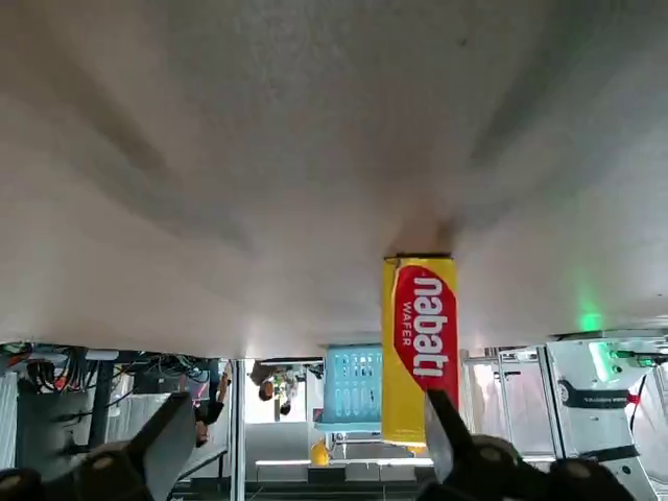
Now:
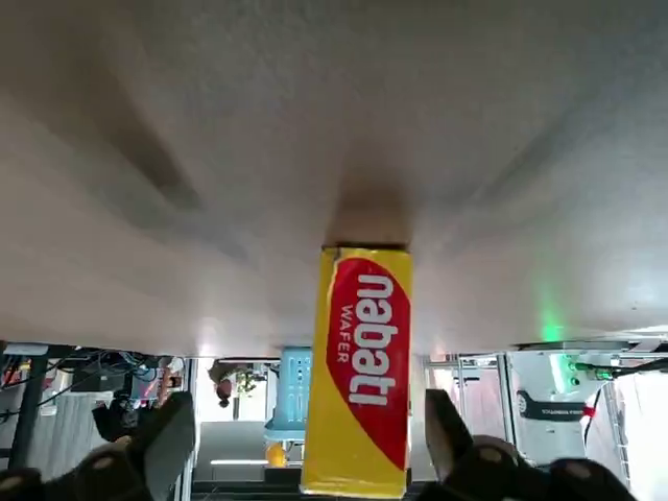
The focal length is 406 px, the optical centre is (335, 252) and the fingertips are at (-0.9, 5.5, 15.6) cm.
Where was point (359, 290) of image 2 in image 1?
[416, 290]
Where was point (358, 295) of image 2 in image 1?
[415, 294]
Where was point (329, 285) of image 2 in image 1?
[392, 287]
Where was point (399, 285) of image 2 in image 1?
[446, 285]
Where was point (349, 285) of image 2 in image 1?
[407, 286]
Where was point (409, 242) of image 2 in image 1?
[452, 250]
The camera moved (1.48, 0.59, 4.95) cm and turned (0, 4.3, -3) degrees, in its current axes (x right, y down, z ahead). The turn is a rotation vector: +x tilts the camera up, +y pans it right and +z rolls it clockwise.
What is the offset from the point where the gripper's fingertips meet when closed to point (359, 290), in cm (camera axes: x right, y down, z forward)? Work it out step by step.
In image 1: (416, 290)
Lens distortion: small
Corrected for the turn = (416, 290) rotated by (0, -4.3, 3) degrees = (383, 293)
Parallax in x = 383 − 359 = 24 px
Pixels from centre = 383 − 335 = 48 px
Depth = (focal length × move right − pixels from centre × move ahead) / parallax = (406 × 1.48 − 48 × 4.95) / 24 = (600.88 − 237.6) / 24 = 363.28 / 24 = 15.1 cm
Right of the camera = (x − centre x) × depth / focal length = (359 − 335) × 15.1 / 406 = 0.9 cm
Down from the camera = (y − centre y) × depth / focal length = (290 − 252) × 15.1 / 406 = 1.4 cm
Offset = (right, down, depth) − fingertips = (0.9, 1.4, 15.1) − (-0.9, 5.5, 15.6) = (1.8, -4.1, -0.5) cm
If I closed now, would that point be between the fingertips? no
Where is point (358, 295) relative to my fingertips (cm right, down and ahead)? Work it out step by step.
In image 1: (415, 294)
Lens distortion: small
Corrected for the turn = (415, 294) rotated by (0, -4.3, 3) degrees = (381, 297)
Parallax in x = 381 − 358 = 23 px
Pixels from centre = 381 − 335 = 46 px
Depth = (focal length × move right − pixels from centre × move ahead) / parallax = (406 × 1.48 − 46 × 4.95) / 23 = (600.88 − 227.7) / 23 = 373.18 / 23 = 16.2 cm
Right of the camera = (x − centre x) × depth / focal length = (358 − 335) × 16.2 / 406 = 0.9 cm
Down from the camera = (y − centre y) × depth / focal length = (295 − 252) × 16.2 / 406 = 1.7 cm
Offset = (right, down, depth) − fingertips = (0.9, 1.7, 16.2) − (-0.9, 5.5, 15.6) = (1.8, -3.8, 0.6) cm
If I closed now, would that point be between the fingertips? no
